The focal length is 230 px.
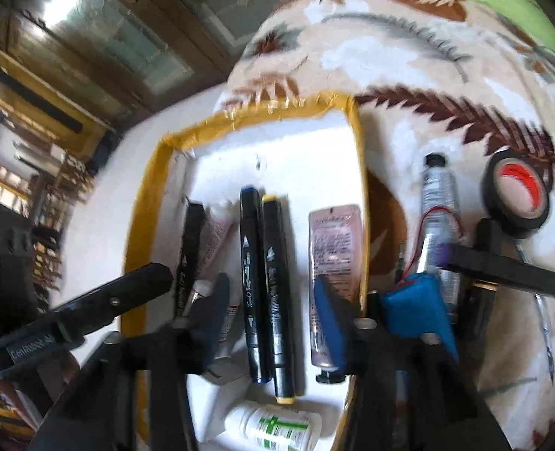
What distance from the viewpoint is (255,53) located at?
0.964ft

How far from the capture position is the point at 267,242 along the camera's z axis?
156 mm

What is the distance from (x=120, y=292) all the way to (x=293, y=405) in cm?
13.1

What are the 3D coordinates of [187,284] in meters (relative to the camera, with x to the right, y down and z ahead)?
(-0.072, 0.048, 0.172)

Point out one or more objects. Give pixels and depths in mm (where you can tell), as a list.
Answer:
- blue battery pack [418, 317]: 99 mm
- white bottle [273, 428]
- silver tube [440, 215]: 111 mm
- patterned blanket [405, 62]: 160 mm
- tape roll [517, 196]
- pink tube [332, 272]

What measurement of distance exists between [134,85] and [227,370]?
1936 mm

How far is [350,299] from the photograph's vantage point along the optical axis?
12.3 centimetres

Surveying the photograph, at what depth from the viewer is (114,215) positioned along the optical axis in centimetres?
140.7

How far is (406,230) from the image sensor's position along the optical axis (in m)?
0.133

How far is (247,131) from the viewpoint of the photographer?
18.9 centimetres

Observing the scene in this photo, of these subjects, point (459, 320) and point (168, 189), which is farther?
point (168, 189)

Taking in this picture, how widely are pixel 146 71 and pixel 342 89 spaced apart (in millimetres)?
1639

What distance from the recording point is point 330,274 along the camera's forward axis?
13.5 centimetres

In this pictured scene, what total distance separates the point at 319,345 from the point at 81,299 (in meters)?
0.131

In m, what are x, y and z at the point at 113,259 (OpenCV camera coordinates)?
(-1.085, 0.227, 1.248)

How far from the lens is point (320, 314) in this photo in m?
0.104

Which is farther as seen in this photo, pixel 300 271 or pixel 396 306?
pixel 300 271

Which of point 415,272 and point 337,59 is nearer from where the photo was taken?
point 415,272
